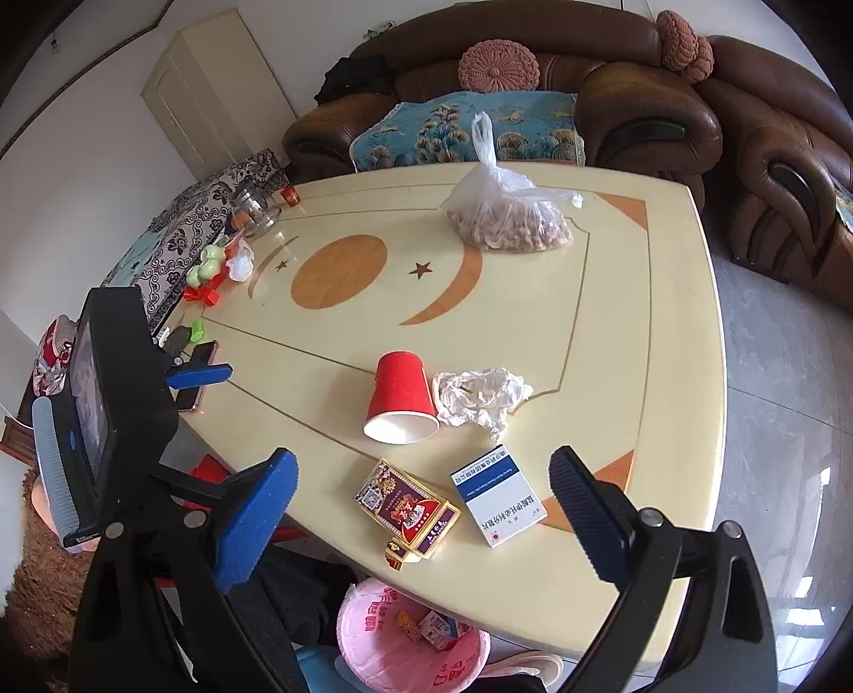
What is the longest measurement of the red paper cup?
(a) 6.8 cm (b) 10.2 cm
b
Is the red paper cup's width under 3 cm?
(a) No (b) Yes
a
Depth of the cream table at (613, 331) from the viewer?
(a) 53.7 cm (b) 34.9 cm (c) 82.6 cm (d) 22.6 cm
b
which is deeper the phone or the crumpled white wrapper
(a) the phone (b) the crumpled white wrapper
a
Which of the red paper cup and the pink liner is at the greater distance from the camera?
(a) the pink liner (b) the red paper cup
a
